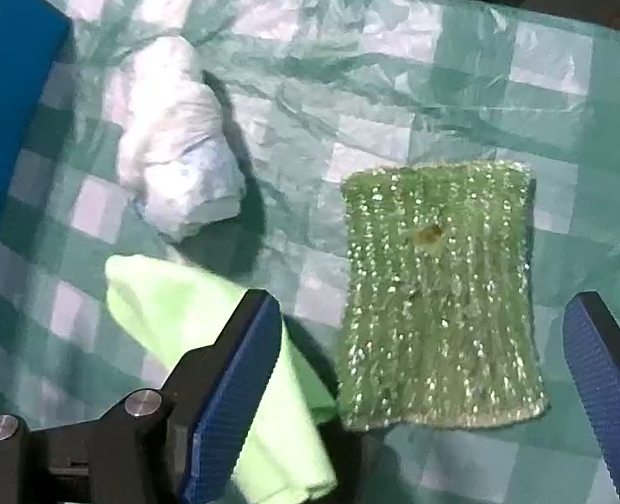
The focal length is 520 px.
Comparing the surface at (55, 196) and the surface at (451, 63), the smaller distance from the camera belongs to the surface at (451, 63).
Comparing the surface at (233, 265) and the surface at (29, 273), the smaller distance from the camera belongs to the surface at (233, 265).
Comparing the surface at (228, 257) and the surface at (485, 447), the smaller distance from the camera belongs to the surface at (485, 447).
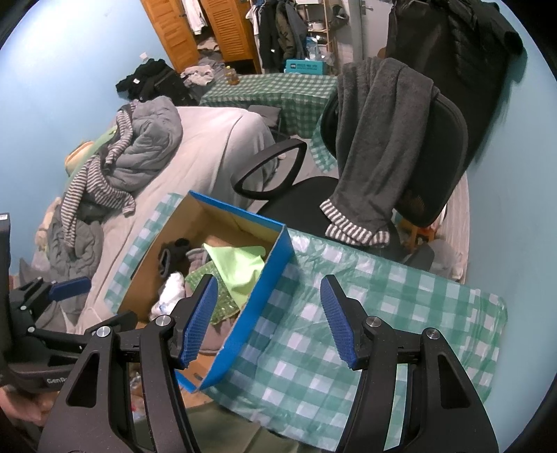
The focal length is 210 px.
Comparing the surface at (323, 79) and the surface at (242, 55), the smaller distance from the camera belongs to the surface at (323, 79).
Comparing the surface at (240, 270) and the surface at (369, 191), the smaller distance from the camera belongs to the surface at (240, 270).
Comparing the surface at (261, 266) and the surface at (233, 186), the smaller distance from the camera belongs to the surface at (261, 266).
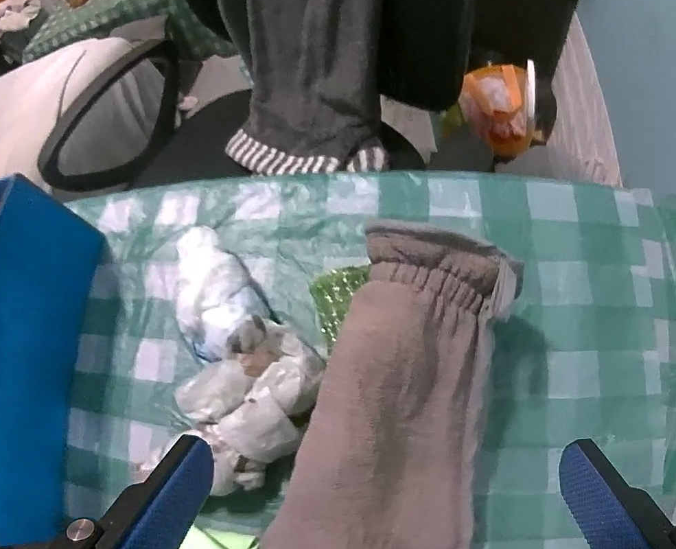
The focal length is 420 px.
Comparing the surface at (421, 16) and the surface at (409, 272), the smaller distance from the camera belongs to the surface at (409, 272).
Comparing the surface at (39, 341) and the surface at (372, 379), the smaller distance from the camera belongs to the surface at (372, 379).
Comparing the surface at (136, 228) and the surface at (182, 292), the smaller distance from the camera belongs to the surface at (182, 292).
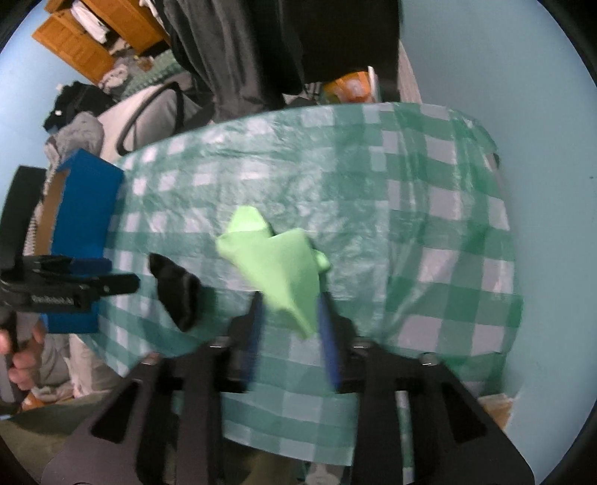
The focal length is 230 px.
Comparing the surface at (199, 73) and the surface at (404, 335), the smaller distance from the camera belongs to the surface at (404, 335).
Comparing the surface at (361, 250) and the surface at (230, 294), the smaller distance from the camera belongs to the surface at (361, 250).
